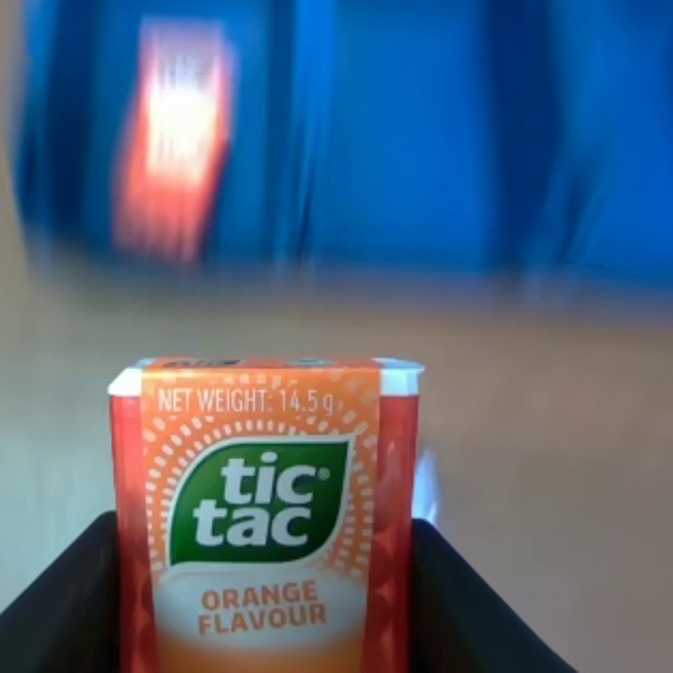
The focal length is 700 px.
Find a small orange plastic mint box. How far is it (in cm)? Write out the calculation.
Position in the image: (262, 444)
Endpoints: (118, 524), (410, 524)
Size in pixels = 410 - 118 = 292 px
Physical size ~ 3.3 cm
Distance from the camera = focal length * physical size / size in pixels = 700 * 3.3 / 292 = 7.9 cm
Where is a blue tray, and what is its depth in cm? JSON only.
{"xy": [539, 110], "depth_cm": 31.7}
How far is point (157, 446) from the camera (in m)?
0.07
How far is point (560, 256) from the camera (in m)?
0.30
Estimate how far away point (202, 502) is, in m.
0.07
